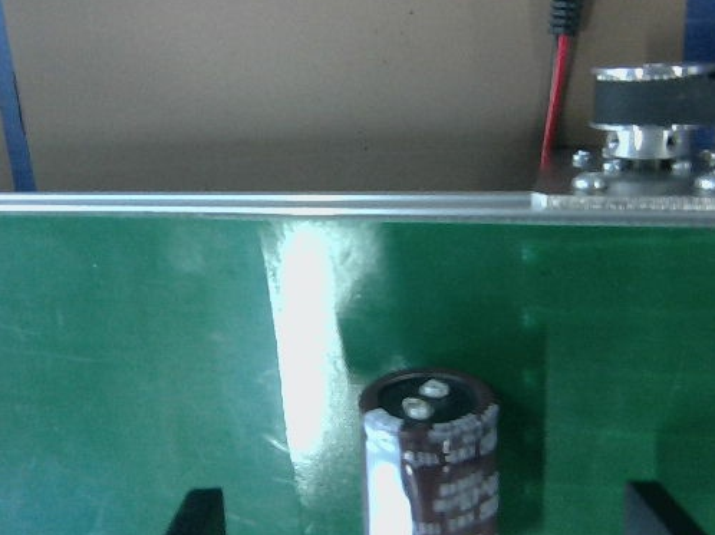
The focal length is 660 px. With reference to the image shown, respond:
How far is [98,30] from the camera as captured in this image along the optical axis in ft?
0.772

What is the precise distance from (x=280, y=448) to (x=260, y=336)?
0.032 metres

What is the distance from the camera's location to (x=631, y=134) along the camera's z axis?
0.500 ft

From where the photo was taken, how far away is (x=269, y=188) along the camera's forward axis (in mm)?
234

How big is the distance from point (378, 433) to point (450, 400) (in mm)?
17

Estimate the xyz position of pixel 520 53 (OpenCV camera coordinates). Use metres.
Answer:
(0.048, -0.063, 0.194)

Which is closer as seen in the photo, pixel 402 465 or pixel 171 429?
pixel 402 465

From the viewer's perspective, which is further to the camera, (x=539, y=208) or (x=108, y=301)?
(x=108, y=301)

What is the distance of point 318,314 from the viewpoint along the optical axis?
0.162m

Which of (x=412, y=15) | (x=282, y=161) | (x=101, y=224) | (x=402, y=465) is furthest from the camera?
(x=282, y=161)

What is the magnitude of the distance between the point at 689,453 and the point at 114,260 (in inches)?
5.78

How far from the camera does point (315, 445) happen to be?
0.174m

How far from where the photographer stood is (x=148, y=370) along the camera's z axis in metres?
0.185

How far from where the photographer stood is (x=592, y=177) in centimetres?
14.0

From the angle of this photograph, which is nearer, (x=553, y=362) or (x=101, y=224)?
(x=553, y=362)

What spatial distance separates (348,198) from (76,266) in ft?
0.256

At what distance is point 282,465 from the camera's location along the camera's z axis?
0.180 meters

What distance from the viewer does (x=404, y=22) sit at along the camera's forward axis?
20.2 centimetres

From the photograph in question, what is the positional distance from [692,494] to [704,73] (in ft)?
0.304

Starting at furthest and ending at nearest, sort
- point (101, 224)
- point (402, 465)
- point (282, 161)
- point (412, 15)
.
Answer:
point (282, 161) → point (412, 15) → point (101, 224) → point (402, 465)

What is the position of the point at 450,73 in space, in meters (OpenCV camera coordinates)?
(0.028, -0.060, 0.202)

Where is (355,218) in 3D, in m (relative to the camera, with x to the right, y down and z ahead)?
(0.000, -0.011, 0.151)

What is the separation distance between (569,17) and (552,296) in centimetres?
8.7
